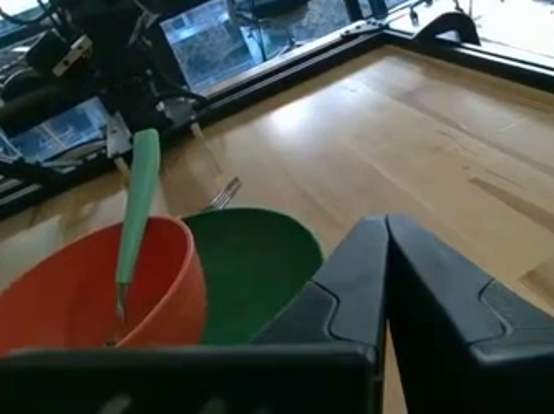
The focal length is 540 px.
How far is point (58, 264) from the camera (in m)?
0.375
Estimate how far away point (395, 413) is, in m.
0.277
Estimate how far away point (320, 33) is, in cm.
356.6
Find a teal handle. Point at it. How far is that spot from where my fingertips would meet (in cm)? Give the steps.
Where the fingertips would meet: at (390, 237), depth: about 10.9 cm
Teal handle: at (146, 141), depth: about 38.7 cm
Forward = object depth - fingertip depth = 38.7 - 10.9 = 27.8 cm
Right of the fingertips: about -14.8 cm
Down from the fingertips: about -2.1 cm
Total distance = sqrt(forward^2 + right^2 + down^2) = sqrt(27.8^2 + (-14.8)^2 + (-2.1)^2) = 31.6 cm
